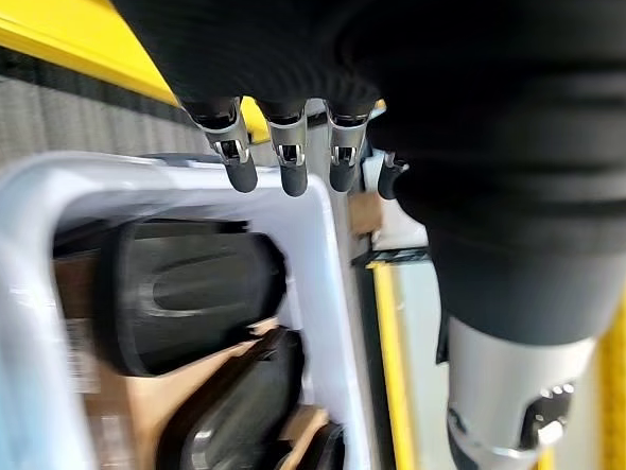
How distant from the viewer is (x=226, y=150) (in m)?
0.150

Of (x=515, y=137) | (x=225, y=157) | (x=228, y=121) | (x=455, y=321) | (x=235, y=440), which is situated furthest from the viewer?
(x=235, y=440)

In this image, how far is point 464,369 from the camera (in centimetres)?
7.5

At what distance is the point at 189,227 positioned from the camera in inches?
10.66

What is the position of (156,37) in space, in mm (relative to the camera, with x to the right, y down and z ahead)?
(-32, -40, 71)

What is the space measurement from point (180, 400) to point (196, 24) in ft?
0.836

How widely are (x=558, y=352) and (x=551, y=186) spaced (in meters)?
0.035

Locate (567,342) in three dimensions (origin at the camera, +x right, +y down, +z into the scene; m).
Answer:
(0.048, 0.020, 0.062)

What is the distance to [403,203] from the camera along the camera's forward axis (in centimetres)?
7.2

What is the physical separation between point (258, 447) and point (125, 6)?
35.5 centimetres

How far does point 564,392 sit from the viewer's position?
6.8 cm

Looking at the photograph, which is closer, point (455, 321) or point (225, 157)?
point (455, 321)

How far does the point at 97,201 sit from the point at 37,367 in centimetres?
8.8

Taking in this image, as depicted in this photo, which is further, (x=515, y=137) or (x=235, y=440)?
(x=235, y=440)

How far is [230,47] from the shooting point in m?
0.071

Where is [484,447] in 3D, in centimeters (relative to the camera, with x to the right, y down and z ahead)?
(4.3, 5.3, 8.0)

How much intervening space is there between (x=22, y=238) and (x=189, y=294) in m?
0.145

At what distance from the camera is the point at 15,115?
499mm

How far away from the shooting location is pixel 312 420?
0.400 m

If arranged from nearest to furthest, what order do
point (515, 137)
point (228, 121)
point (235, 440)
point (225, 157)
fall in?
point (515, 137) < point (228, 121) < point (225, 157) < point (235, 440)

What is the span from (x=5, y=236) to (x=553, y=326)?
17.5 centimetres

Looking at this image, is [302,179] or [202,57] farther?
[302,179]

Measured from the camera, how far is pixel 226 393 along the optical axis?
271 mm
